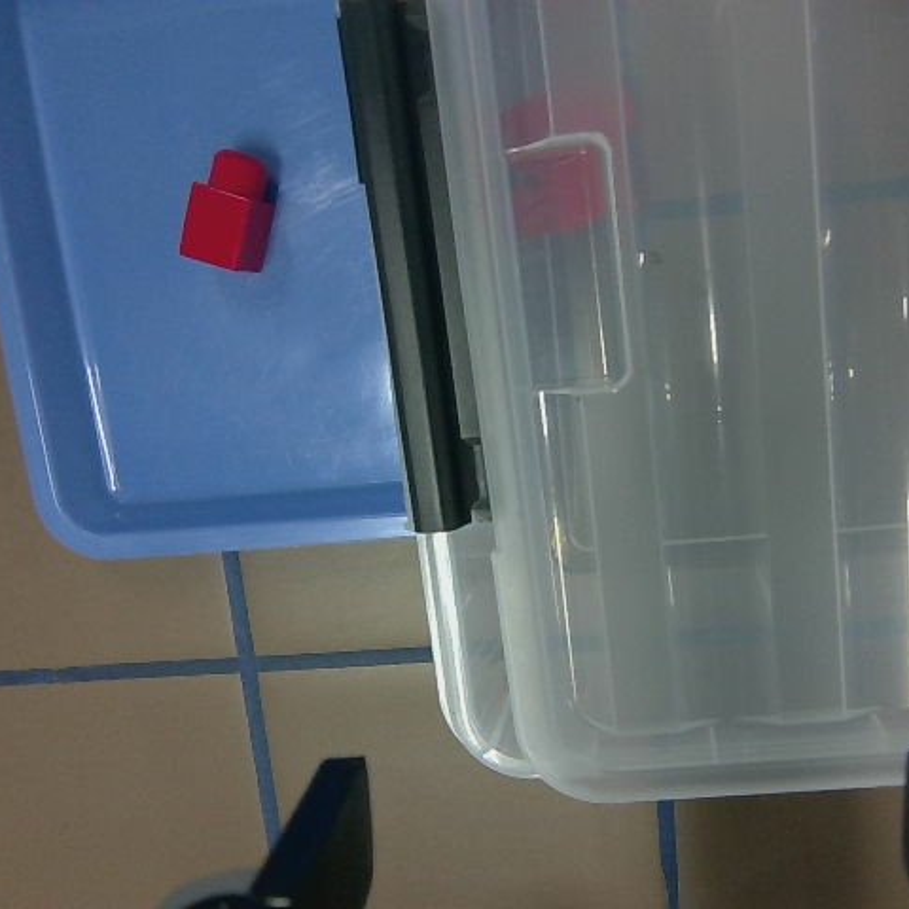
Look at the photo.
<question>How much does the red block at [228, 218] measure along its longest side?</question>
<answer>Roughly 58 millimetres.</answer>
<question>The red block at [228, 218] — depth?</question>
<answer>Roughly 437 millimetres.</answer>
